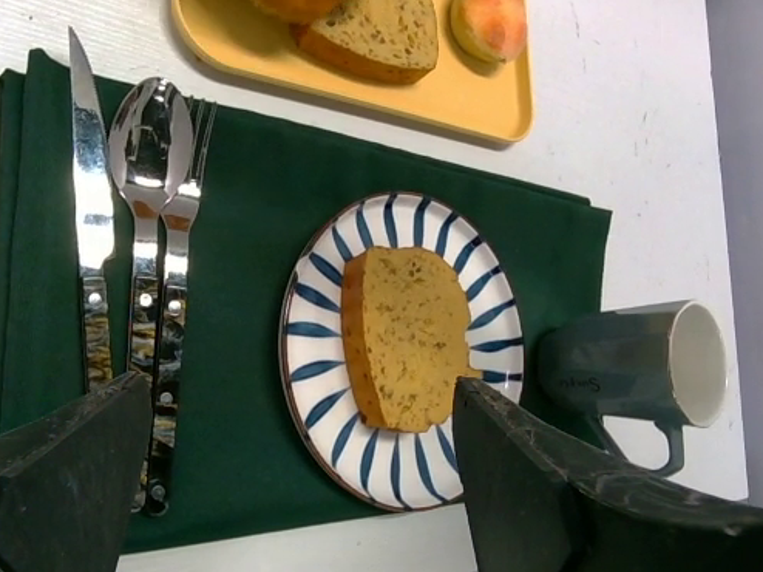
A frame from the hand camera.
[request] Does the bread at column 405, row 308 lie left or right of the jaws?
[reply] The answer is right.
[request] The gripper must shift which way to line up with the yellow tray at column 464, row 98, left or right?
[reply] For the yellow tray at column 464, row 98, it's right.
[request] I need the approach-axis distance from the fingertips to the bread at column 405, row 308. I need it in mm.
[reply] Approximately 157 millimeters.
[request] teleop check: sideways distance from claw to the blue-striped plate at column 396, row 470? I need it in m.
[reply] Roughly 0.052 meters to the right for the blue-striped plate at column 396, row 470.
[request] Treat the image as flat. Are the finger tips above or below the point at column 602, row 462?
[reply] In the image, the finger tips are above the point at column 602, row 462.
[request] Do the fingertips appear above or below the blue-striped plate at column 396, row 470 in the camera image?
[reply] The fingertips appear above the blue-striped plate at column 396, row 470 in the camera image.
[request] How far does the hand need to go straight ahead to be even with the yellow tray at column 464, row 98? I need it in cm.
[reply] The yellow tray at column 464, row 98 is 34.9 centimeters ahead.
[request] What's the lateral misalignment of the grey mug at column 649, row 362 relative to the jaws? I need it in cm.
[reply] I'd say 21.6 centimeters to the right.
